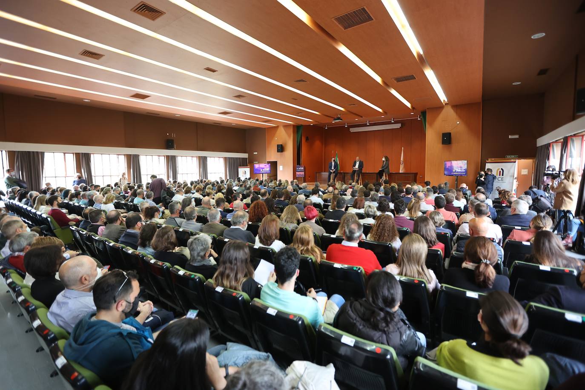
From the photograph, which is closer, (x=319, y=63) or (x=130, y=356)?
(x=130, y=356)

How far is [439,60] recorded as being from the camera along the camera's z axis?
7.50 m

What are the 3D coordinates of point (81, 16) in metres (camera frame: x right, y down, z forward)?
(-3.68, -3.11, 5.06)

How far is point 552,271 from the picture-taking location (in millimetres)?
2352

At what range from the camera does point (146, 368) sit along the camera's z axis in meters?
1.08

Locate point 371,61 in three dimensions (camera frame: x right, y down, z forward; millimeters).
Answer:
(2032, -3453, 7500)

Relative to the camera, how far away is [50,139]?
42.9 feet

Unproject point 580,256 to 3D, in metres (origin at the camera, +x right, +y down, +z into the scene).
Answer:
(4.45, 0.96, 4.48)

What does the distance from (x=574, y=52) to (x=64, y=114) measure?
19024mm

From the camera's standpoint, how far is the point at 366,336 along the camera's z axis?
1597mm

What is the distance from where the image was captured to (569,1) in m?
5.50

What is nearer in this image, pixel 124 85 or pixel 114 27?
pixel 114 27

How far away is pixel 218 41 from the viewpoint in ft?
20.3

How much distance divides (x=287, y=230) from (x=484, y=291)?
2701 millimetres

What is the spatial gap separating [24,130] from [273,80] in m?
11.3

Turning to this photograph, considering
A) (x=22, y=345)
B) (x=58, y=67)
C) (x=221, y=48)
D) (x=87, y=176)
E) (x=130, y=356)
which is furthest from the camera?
(x=87, y=176)

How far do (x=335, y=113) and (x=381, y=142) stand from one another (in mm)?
5989

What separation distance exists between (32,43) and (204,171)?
44.1 ft

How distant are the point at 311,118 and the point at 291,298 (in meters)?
15.5

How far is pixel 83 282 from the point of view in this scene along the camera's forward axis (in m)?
2.08

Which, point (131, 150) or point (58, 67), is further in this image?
point (131, 150)

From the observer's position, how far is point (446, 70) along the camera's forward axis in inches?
328

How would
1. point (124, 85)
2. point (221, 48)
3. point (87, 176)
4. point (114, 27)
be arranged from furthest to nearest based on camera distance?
point (87, 176) → point (124, 85) → point (221, 48) → point (114, 27)
